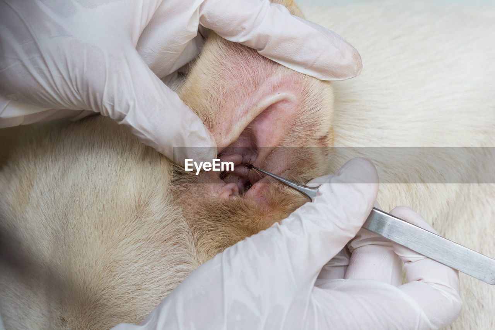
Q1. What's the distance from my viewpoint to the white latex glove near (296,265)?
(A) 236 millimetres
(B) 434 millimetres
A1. (A) 236 millimetres

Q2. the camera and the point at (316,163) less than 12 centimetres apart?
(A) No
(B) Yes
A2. (A) No

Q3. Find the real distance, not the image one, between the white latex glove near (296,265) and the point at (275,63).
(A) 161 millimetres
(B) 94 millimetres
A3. (B) 94 millimetres

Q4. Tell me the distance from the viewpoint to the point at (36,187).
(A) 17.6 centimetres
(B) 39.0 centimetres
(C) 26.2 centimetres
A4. (C) 26.2 centimetres

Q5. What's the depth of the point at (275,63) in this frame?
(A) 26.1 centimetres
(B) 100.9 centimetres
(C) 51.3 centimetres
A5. (A) 26.1 centimetres

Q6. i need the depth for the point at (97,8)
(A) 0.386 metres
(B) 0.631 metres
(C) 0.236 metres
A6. (C) 0.236 metres

